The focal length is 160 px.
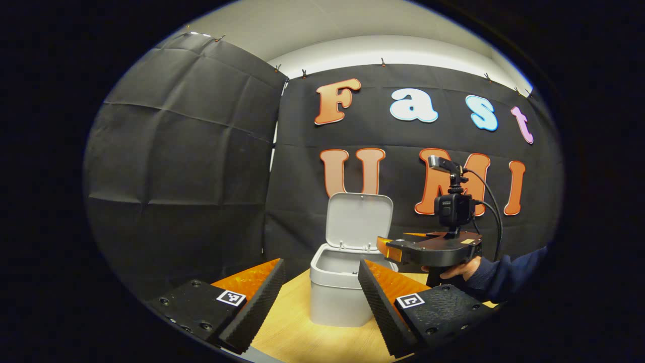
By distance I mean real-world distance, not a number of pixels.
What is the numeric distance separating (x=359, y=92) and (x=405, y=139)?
41.8cm

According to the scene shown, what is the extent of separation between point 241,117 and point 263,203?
57.5 centimetres

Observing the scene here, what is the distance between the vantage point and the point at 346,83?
0.809m

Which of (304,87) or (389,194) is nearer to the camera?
(389,194)

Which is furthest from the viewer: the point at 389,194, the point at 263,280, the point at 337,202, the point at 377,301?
the point at 389,194

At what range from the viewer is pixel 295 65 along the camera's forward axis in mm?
993

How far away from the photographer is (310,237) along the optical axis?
88.7cm

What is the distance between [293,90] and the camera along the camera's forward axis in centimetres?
97.9

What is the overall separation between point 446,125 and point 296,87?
3.338ft

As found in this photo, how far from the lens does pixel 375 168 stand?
0.736 m

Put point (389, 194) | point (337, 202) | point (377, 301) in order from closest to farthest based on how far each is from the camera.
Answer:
point (377, 301) → point (337, 202) → point (389, 194)

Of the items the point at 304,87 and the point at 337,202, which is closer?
the point at 337,202

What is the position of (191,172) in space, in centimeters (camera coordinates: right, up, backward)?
(-54.0, 5.4, -50.6)

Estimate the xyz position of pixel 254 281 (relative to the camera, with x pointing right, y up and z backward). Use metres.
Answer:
(-0.051, -0.083, -0.093)

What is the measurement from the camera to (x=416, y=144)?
644 millimetres

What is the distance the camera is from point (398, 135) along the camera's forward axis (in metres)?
0.685

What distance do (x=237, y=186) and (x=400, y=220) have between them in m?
0.828

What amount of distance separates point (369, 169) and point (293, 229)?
57.6 centimetres

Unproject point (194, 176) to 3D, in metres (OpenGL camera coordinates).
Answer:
(-0.535, 0.036, -0.519)

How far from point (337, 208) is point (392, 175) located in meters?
0.357

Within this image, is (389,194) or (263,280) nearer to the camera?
(263,280)

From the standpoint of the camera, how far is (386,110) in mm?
710

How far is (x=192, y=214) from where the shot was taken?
1.668 ft
